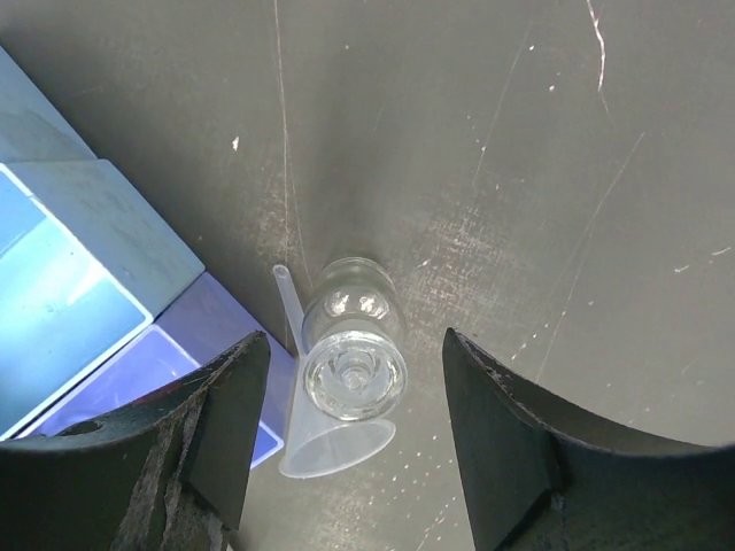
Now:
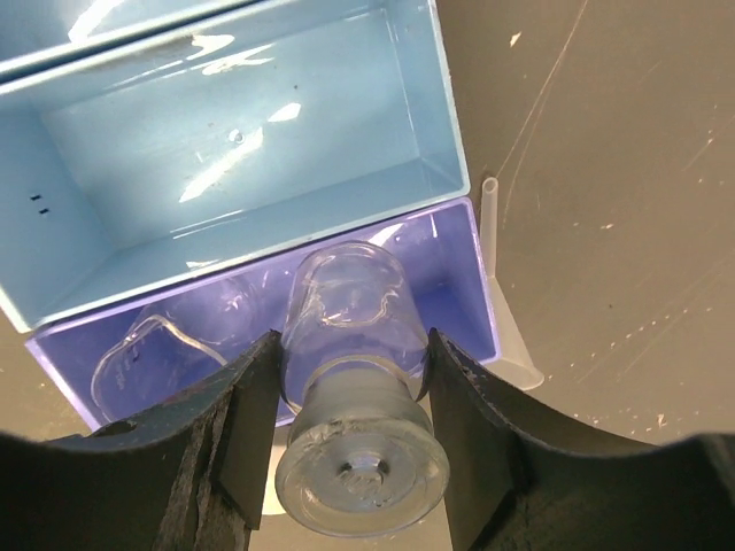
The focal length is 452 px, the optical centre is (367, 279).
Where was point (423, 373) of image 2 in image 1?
moved
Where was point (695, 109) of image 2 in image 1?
[447, 127]
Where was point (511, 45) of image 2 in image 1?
[235, 149]
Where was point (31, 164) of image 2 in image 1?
out of view
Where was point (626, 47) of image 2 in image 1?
[342, 105]
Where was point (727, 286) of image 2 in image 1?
[598, 273]
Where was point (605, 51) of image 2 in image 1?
[323, 116]
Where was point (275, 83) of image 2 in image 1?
[55, 260]
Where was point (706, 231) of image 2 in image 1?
[536, 229]
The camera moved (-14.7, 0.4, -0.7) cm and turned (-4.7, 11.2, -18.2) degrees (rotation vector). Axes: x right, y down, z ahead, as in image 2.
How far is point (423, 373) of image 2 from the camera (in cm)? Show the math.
Same point in image 1: it moved, so can't triangulate
Depth ≈ 13.4 cm
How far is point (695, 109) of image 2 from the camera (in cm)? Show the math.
Same point in image 1: (447, 127)
Lens distortion: small
Without the rotation = (447, 127) rotated by (4.7, -11.2, 18.2) degrees = (410, 109)
Disparity in x = 410 − 695 = -285 px
Pixels from centre = 410 − 367 = 43 px
Depth = (focal length × move right − pixels from centre × move ahead) / disparity = (452 × (-14.7) − 43 × (-0.7)) / (-285) = (-6644.4 − (-30.1)) / (-285) = -6614.3 / (-285) = 23.2 cm
